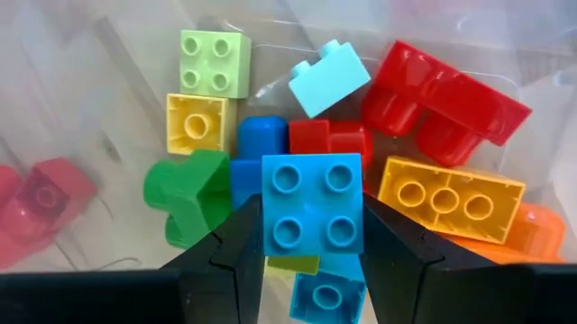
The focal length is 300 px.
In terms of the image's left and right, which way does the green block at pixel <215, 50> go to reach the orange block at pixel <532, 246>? Right.
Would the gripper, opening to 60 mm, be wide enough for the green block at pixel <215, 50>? Yes.
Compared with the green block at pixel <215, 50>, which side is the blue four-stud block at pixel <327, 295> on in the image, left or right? Right.
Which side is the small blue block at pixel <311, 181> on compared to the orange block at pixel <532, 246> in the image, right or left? Left.
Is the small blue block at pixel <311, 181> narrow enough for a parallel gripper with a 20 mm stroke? No.
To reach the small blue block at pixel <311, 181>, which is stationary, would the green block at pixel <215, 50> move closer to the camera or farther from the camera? Closer.
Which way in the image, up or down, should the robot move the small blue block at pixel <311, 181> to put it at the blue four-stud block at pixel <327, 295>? Down.
